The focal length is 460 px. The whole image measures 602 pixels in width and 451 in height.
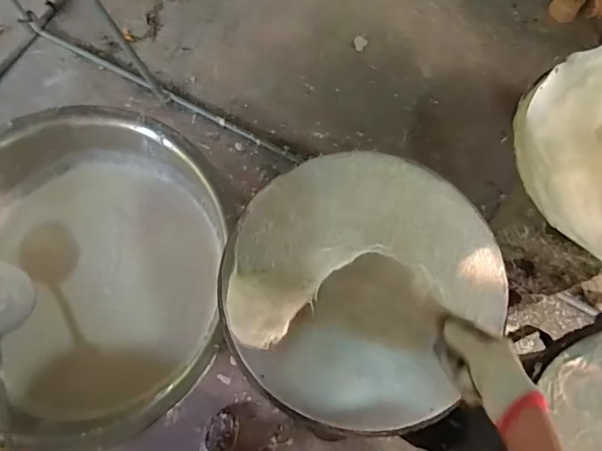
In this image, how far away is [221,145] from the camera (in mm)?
1647

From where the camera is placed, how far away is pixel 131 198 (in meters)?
0.910

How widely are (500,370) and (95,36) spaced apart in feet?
6.128

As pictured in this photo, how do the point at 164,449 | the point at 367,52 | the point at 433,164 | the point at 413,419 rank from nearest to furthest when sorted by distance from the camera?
the point at 413,419 → the point at 164,449 → the point at 433,164 → the point at 367,52

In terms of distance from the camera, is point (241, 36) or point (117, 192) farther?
point (241, 36)

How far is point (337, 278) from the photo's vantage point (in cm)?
64.6

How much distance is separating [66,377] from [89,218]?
29.4 cm

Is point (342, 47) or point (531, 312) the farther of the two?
point (342, 47)

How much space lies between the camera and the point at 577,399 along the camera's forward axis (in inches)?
23.18

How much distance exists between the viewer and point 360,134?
163.6 cm

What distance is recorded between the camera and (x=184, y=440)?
1.391 m

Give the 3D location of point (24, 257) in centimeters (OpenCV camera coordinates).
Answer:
(-51.5, 6.0, 86.9)

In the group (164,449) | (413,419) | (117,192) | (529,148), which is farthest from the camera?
(164,449)

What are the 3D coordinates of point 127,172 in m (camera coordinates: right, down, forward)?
(-0.340, -0.104, 0.912)

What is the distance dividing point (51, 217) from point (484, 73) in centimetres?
155.3

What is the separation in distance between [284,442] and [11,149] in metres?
1.034

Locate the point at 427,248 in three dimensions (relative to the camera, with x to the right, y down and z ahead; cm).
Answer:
(17.9, 3.3, 65.7)

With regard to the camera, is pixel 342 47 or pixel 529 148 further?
pixel 342 47

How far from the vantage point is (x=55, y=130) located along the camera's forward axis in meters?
0.834

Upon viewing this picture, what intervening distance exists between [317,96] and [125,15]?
949 millimetres

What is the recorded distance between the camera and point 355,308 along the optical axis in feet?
2.075

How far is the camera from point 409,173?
0.709 m

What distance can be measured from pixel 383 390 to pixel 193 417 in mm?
964
